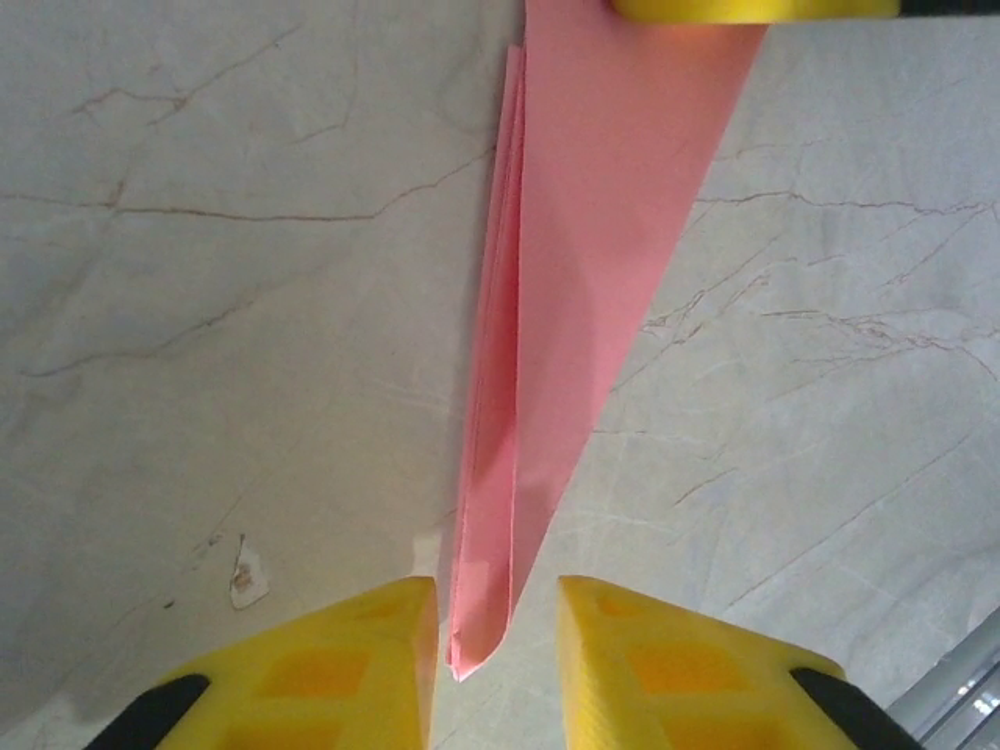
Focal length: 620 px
Along the gripper's pointing direction, how far is the fingertip plane from the paper plane at pixel x=582, y=282? Use m. Answer in a sentence.

The approach depth from the fingertips to the paper plane at pixel x=582, y=282 is about 0.030 meters.

In which lateral direction, left or right, does the paper plane at pixel x=582, y=282 sit relative to the gripper? Answer in a sentence.

To grasp the paper plane at pixel x=582, y=282, the jaws have to slide right.

